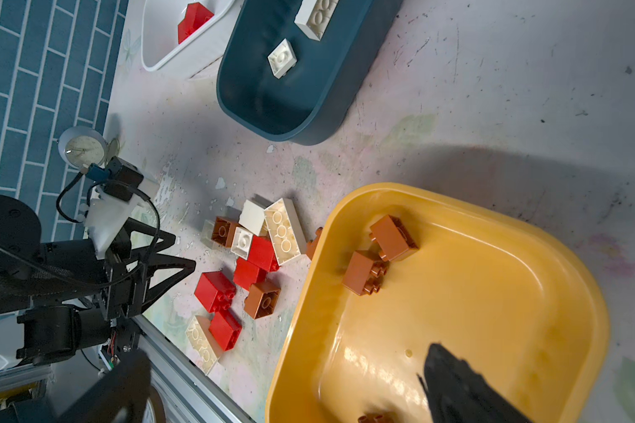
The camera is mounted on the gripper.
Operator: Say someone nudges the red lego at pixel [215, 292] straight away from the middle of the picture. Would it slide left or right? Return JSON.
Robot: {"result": "left"}
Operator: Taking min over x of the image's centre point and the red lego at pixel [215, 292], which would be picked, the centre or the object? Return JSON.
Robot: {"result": "the object"}
